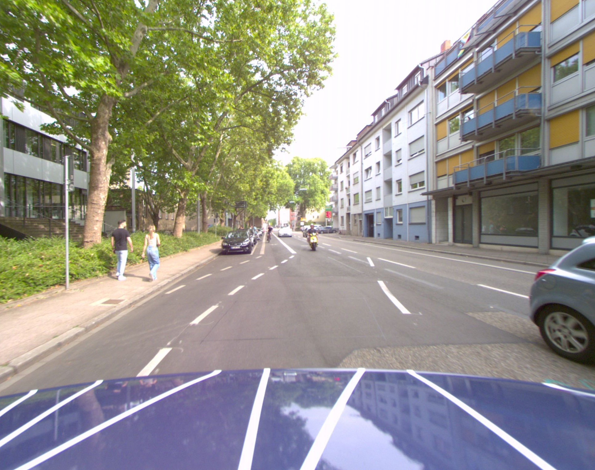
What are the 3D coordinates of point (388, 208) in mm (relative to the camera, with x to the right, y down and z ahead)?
(9041, -2736, 29631)

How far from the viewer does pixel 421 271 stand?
1031 cm

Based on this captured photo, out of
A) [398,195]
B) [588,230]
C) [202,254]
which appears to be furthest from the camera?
[398,195]

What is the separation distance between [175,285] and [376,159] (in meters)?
29.0

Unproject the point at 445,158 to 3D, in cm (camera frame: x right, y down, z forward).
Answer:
(995, -523, 2025)

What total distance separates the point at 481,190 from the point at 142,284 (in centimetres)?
1806

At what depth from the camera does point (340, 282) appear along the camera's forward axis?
27.6ft

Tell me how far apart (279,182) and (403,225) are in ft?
93.7

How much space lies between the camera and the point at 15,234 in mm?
12727

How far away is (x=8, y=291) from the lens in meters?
4.97

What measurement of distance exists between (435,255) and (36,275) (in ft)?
57.0

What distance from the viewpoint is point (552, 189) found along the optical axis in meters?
13.6

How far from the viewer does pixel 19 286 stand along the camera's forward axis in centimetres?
523

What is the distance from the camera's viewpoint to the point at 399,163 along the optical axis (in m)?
26.8

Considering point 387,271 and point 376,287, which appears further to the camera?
point 387,271

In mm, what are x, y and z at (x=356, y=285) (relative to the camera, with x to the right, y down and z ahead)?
(1549, 1381, 7903)

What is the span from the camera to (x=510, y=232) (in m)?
17.8

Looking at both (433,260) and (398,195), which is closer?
(433,260)

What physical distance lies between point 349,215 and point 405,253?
91.0 feet

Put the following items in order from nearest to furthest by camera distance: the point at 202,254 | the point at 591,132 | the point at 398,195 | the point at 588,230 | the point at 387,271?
the point at 387,271, the point at 591,132, the point at 202,254, the point at 588,230, the point at 398,195

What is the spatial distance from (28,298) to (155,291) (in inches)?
102

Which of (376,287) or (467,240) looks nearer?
(376,287)

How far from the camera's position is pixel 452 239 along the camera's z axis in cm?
1998
